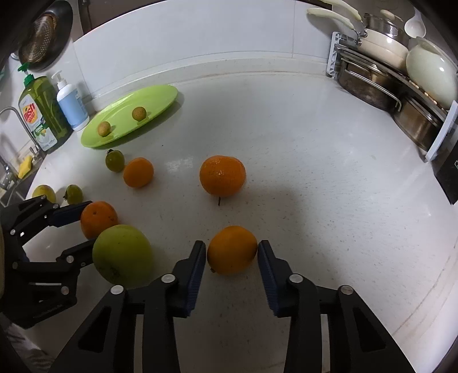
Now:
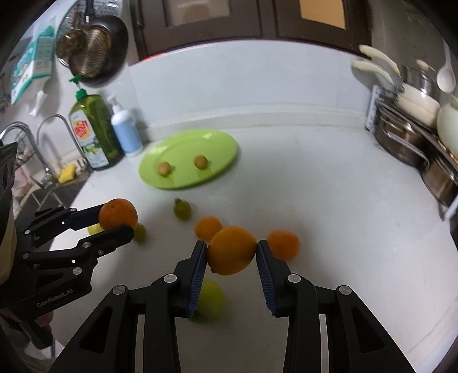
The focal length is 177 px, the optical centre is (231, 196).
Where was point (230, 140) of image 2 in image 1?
[171, 88]
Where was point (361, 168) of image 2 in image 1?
[322, 105]
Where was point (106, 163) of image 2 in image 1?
[55, 141]
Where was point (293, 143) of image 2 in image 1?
[242, 85]
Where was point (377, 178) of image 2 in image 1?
[342, 114]
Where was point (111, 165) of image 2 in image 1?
[61, 144]
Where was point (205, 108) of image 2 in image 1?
[149, 66]
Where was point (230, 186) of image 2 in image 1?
[168, 131]
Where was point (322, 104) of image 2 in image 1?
[275, 50]
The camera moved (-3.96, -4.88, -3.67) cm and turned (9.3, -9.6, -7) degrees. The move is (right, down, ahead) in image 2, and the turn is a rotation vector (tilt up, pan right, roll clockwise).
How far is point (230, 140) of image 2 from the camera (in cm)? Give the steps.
Match in image 1: (171, 88)
Lens distortion: too large to triangulate
Depth ≈ 37.8 cm
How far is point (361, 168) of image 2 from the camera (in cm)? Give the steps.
Match in image 1: (322, 105)
Lens distortion: too large to triangulate
Depth ≈ 30.5 cm
